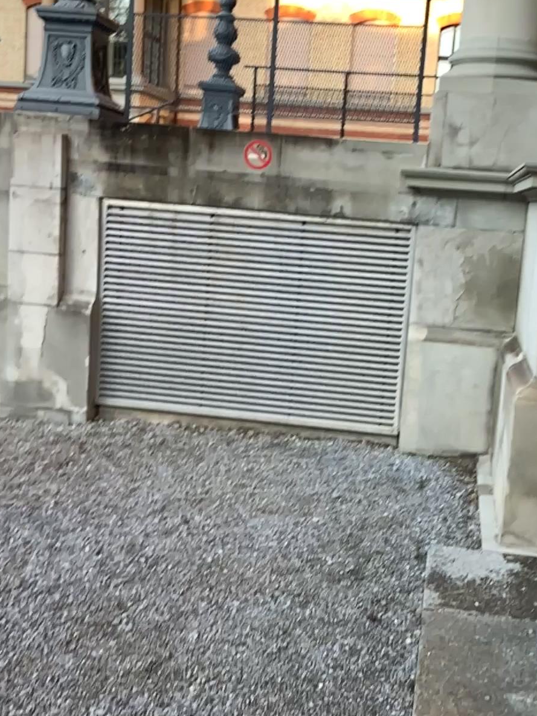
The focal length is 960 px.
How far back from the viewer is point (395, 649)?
3.73m

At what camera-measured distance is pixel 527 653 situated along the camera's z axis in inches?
144

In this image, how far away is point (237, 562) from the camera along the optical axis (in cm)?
455

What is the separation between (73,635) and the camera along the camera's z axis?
3730mm

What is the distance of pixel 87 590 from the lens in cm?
416

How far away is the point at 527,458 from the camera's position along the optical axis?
188 inches

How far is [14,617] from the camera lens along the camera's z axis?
387 cm

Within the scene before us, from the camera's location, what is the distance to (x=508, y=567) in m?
4.54

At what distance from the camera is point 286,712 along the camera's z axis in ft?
10.6
